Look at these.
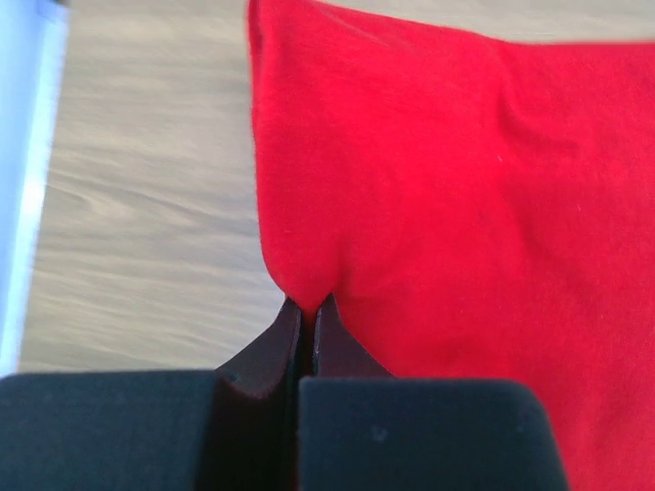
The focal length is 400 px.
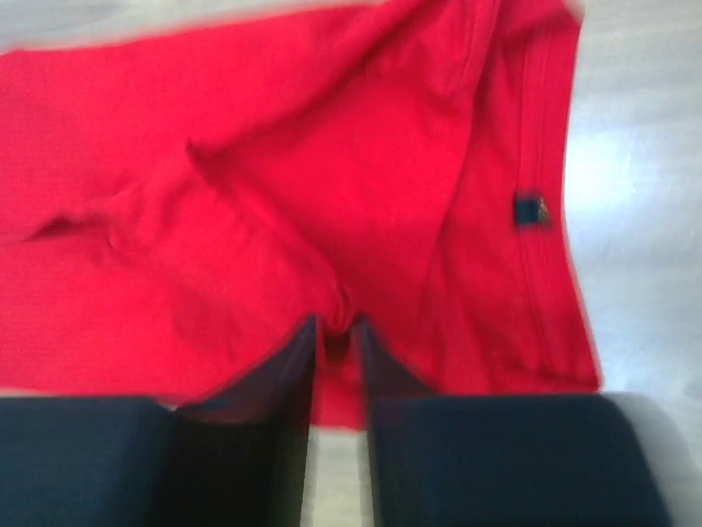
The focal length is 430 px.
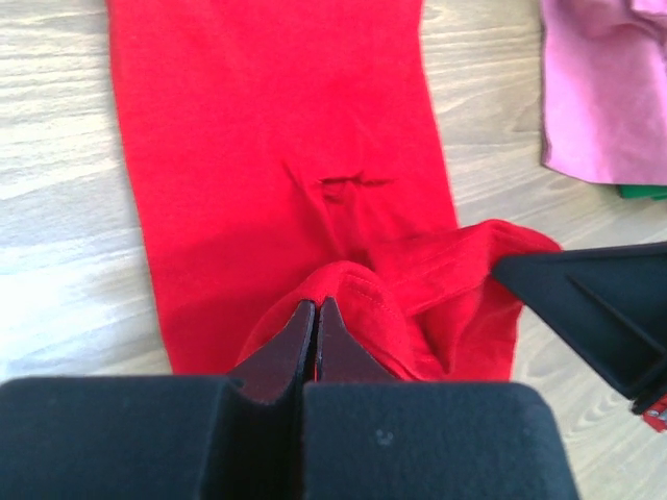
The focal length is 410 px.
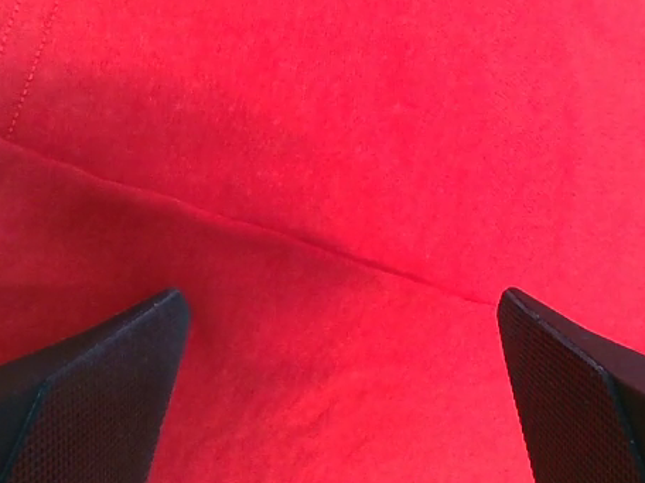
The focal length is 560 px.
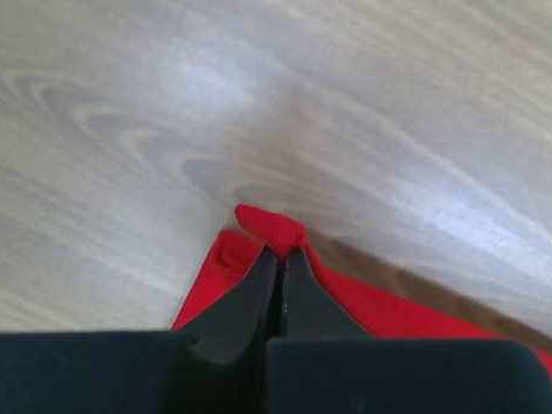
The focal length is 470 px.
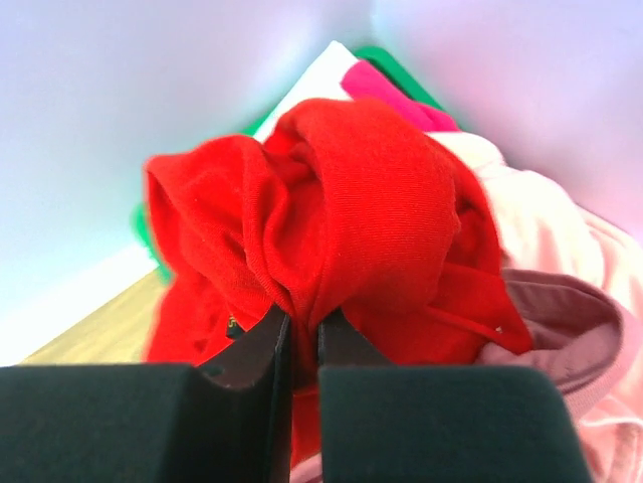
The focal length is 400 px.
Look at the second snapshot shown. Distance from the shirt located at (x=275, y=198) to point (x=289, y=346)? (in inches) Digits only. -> 5.2
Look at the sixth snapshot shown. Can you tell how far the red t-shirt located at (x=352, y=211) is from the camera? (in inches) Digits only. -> 4.1
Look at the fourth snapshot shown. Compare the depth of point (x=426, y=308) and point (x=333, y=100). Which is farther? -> point (x=426, y=308)
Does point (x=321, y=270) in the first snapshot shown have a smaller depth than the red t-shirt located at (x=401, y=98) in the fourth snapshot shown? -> yes
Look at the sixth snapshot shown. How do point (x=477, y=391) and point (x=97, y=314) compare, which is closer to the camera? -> point (x=477, y=391)
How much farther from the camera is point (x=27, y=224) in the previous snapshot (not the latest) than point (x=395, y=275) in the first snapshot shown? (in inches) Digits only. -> 1.8
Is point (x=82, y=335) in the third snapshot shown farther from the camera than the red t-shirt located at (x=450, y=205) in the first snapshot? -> yes
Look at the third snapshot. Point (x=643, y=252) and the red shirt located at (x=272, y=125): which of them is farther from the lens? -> red shirt located at (x=272, y=125)
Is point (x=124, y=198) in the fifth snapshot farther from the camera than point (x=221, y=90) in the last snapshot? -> no
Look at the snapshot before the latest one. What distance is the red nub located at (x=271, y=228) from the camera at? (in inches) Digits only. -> 5.9
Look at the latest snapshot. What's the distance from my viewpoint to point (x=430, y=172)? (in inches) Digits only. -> 4.5
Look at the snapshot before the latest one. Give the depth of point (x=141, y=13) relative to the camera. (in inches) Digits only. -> 7.8
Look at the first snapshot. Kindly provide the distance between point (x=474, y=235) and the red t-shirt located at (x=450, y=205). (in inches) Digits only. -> 0.7
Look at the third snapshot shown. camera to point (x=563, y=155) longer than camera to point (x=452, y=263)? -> yes
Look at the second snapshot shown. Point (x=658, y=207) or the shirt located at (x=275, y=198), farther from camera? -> shirt located at (x=275, y=198)
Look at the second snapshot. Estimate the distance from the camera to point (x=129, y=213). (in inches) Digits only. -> 9.3
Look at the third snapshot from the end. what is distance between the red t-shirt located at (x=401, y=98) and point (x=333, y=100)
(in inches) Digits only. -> 1.0
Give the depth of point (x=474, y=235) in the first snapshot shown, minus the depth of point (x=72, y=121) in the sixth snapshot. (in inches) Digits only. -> -1.7
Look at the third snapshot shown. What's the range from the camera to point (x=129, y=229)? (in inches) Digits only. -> 8.6
